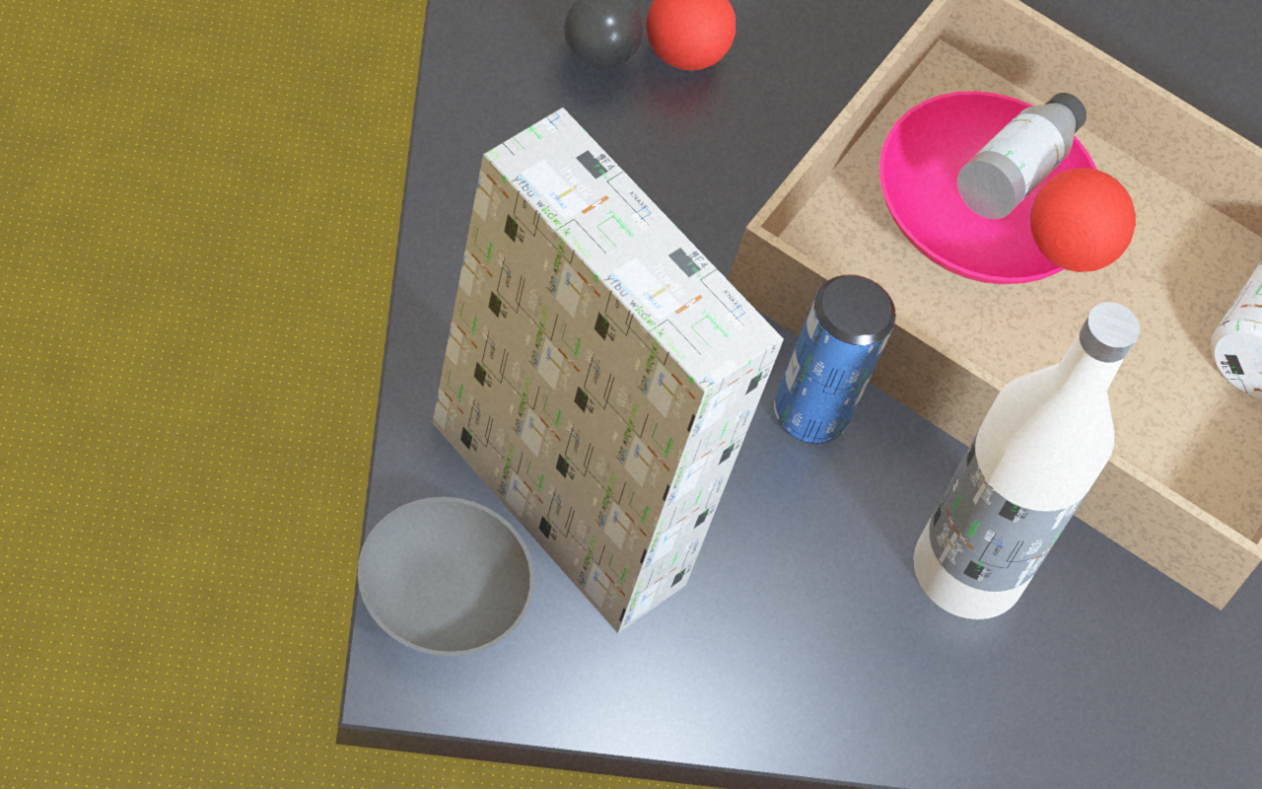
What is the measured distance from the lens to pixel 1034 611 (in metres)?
1.70

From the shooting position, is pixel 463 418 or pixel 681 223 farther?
pixel 681 223

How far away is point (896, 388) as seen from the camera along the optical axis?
175.9 cm

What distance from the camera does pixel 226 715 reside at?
8.441 ft

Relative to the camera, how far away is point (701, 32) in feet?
6.04

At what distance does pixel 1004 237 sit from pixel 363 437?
107.9cm

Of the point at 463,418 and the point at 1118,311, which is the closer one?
the point at 1118,311

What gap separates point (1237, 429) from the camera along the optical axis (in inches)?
70.79

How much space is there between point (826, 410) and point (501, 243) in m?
0.31

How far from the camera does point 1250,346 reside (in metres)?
1.77

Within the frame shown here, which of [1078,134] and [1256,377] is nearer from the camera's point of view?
[1256,377]

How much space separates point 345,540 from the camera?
2.69m

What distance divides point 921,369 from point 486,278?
1.146 ft

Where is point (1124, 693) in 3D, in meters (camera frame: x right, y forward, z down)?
(0.321, 1.680, 0.194)

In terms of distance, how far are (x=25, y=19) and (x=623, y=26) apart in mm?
1341

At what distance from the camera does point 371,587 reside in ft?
5.29

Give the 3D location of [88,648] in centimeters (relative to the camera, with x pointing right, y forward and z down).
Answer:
(-54.3, 258.6, 25.4)
